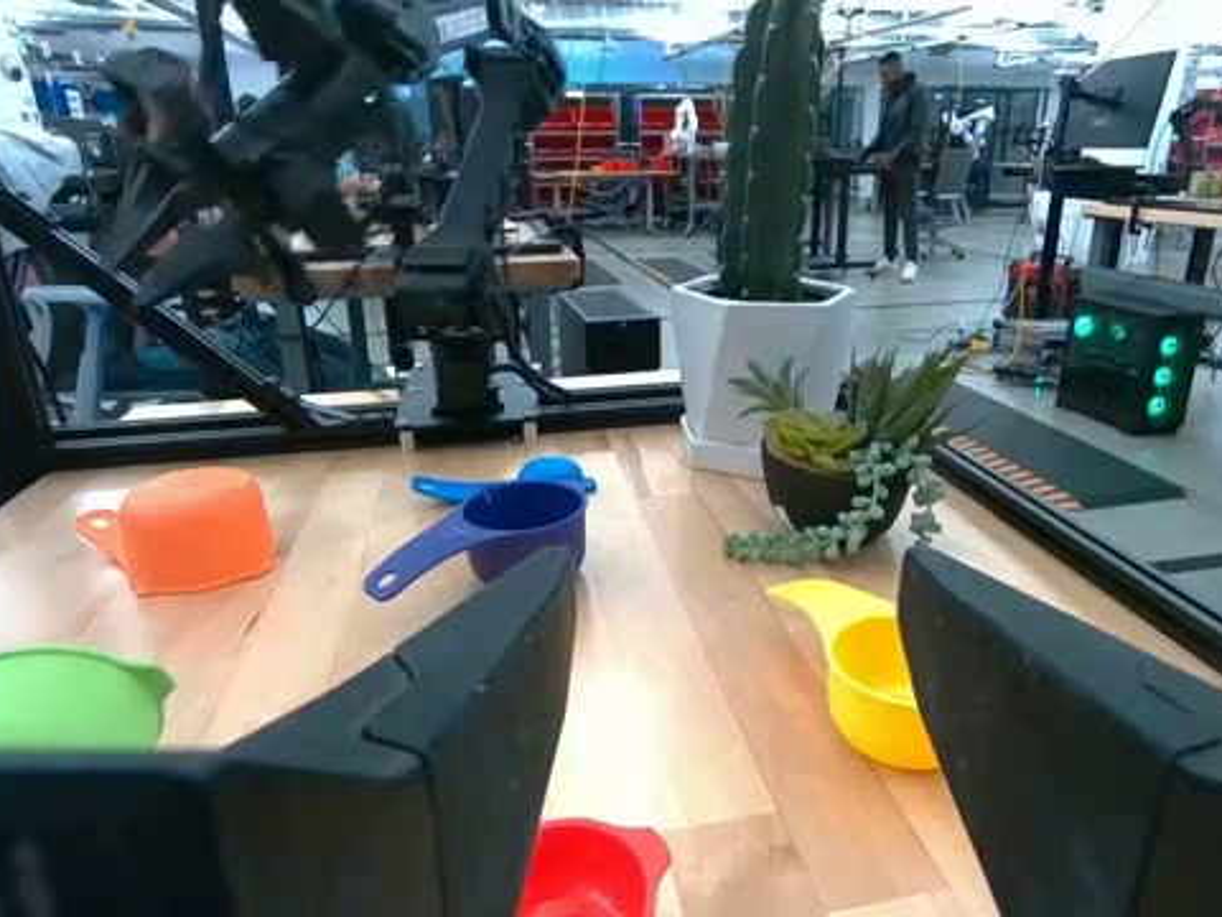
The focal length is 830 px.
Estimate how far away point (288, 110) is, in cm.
51.8
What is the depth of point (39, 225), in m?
0.63
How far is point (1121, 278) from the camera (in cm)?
372.9
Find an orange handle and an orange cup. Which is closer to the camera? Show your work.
Orange handle: pixel (98, 523), depth ≈ 56.2 cm
Orange cup: pixel (189, 538), depth ≈ 47.9 cm
Compare the depths: 47.9 < 56.2
Closer: orange cup
